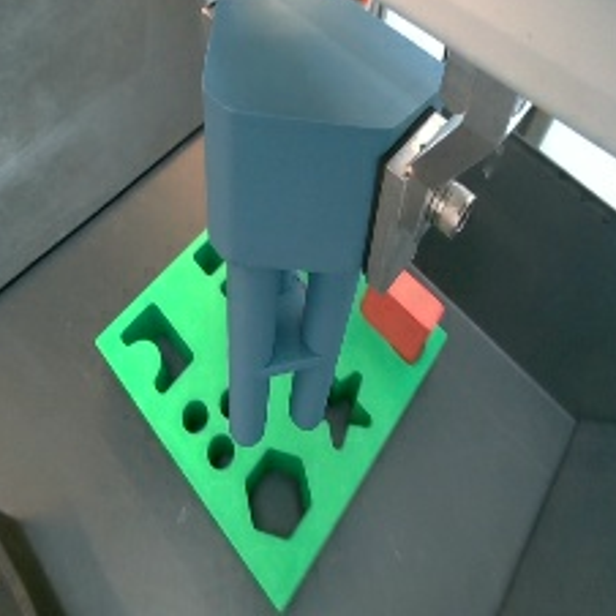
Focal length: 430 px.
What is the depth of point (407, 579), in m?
0.356
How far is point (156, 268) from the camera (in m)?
0.469
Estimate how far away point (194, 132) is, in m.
0.558
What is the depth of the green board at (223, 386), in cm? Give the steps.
Physical size ≈ 24.0 cm
Endpoints: (115, 321), (364, 472)
Size in the image = sqrt((364 - 115)^2 + (472 - 321)^2) = 291 px
Depth = focal length * physical size / size in the image = 430 * 24.0 / 291 = 35.5 cm
